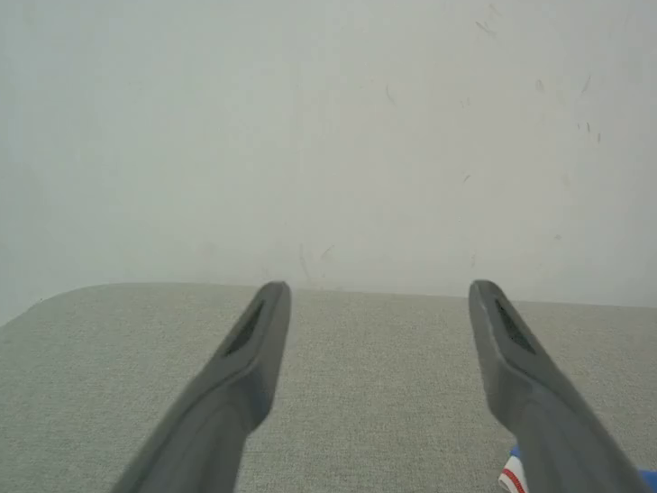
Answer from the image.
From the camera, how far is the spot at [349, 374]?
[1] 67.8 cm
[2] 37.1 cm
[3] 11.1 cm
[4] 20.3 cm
2
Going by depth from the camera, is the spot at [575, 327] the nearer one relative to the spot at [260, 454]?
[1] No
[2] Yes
1
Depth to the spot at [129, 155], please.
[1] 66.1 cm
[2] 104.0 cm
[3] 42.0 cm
1
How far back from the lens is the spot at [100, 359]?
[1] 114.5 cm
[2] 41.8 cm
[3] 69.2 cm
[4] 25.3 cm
2
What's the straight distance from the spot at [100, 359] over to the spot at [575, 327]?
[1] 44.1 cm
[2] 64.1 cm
1
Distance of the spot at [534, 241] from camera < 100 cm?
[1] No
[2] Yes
2
